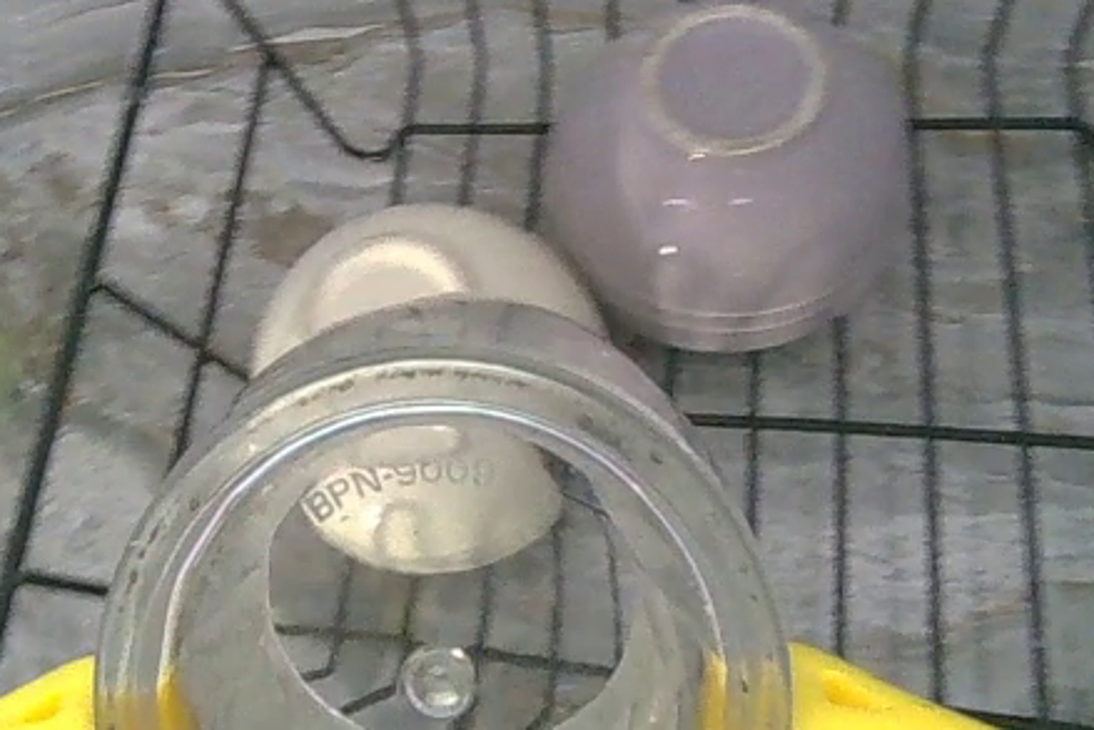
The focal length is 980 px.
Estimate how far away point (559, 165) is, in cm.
31.2
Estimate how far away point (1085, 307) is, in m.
0.313
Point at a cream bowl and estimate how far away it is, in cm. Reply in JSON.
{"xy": [424, 260], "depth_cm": 27.0}
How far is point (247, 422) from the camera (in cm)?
7.9
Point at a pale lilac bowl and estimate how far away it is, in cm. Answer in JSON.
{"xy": [733, 170], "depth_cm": 26.3}
